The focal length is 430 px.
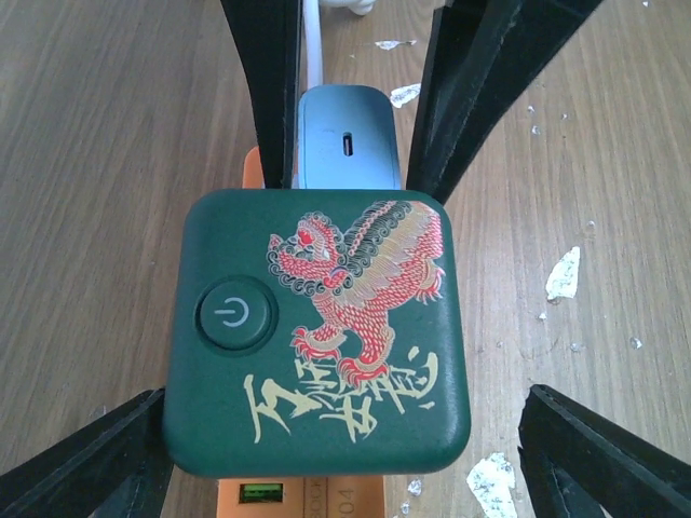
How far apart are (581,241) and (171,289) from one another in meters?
0.18

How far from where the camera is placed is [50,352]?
16.1 cm

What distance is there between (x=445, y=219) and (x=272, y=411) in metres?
0.05

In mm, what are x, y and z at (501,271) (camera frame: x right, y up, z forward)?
(70, -3, 187)

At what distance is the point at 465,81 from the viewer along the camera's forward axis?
90 mm

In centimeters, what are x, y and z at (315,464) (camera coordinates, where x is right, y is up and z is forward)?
(-0.5, -3.5, 7.2)

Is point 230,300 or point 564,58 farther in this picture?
point 564,58

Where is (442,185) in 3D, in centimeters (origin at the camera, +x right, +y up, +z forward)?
(2.5, 2.0, 10.7)

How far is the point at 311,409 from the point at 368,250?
32mm

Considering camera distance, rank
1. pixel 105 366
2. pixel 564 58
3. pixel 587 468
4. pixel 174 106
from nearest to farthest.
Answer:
pixel 587 468, pixel 105 366, pixel 174 106, pixel 564 58

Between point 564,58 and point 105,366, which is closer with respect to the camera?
point 105,366

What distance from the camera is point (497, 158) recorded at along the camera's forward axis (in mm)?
208

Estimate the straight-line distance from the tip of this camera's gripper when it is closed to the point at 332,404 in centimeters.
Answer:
2.3

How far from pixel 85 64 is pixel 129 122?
0.143 ft

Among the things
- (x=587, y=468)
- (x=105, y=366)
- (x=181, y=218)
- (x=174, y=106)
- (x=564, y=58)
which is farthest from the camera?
(x=564, y=58)

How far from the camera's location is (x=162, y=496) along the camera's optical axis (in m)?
0.09

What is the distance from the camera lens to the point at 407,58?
0.23 metres

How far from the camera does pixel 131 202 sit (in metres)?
0.18

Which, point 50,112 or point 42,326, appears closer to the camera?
point 42,326

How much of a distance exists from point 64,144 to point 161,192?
5.3 centimetres

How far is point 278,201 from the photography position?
8.7 centimetres

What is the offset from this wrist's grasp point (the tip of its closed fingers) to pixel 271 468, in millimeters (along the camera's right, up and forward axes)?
(-13, -1, -23)

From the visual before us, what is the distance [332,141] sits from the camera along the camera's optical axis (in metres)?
0.12

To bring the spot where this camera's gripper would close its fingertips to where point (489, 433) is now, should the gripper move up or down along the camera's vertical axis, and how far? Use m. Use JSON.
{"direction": "down", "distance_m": 0.031}

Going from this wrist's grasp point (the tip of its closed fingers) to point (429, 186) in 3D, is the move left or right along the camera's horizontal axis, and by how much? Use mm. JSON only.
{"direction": "right", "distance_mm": 21}

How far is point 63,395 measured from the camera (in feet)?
0.51
